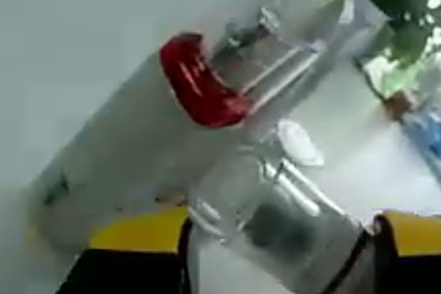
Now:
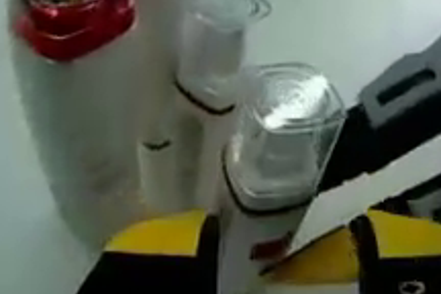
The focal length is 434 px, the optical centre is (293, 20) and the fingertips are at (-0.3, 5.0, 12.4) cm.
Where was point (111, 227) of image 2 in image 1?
[95, 227]
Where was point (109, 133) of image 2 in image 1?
[145, 182]
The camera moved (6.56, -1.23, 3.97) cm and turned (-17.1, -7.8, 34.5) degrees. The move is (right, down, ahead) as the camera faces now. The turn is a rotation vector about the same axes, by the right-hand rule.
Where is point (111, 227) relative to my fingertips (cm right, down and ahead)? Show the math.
In image 1: (95, 227)
Lens distortion: too large to triangulate
Depth by eye ≈ 16.8 cm
Right of the camera ≈ -8.3 cm
Down from the camera ≈ 9.4 cm
From the fingertips = (right, down, depth) − fingertips = (-8.3, 9.4, 16.8) − (-0.3, 5.0, 12.4) = (-8.0, 4.4, 4.4) cm
If I closed now, would that point be between the fingertips? no
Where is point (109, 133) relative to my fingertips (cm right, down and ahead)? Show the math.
In image 1: (145, 182)
Lens distortion: too large to triangulate
Depth by eye ≈ 14.3 cm
Right of the camera ≈ -6.7 cm
Down from the camera ≈ 4.1 cm
From the fingertips = (right, down, depth) − fingertips = (-6.7, 4.1, 14.3) − (-0.3, 5.0, 12.4) = (-6.4, -0.9, 1.9) cm
If I closed now, would that point be between the fingertips? no
